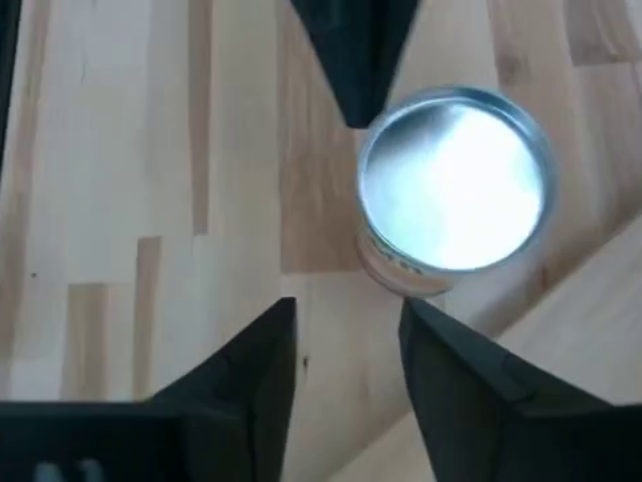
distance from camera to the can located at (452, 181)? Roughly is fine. About 6 in from the camera.
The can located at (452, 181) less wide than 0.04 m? No
